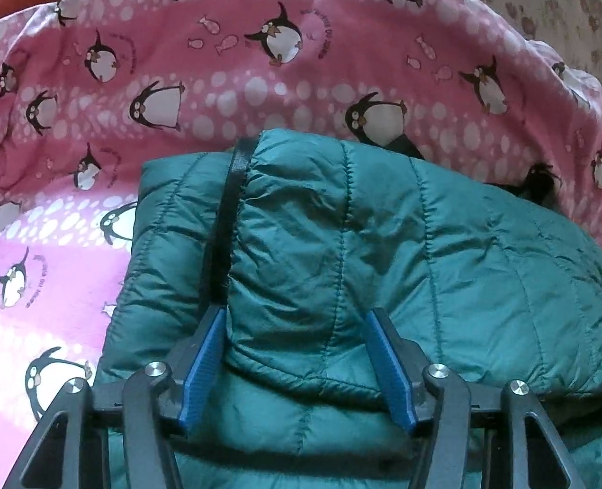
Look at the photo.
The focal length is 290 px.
For this image, determine the depth of the surface at <48, 263>.
16.2 centimetres

Distance of the pink penguin blanket at <204, 77> from the lens?
20.7 centimetres

Given 17 centimetres, is the green puffer jacket at <394, 267> nearer the camera than that? Write 1 for yes and 0 for no.
1

Which is closest to the camera between the surface at <135, 346> and the surface at <298, 110>?
The surface at <135, 346>

the depth at the surface at <211, 454>?
8.8 centimetres

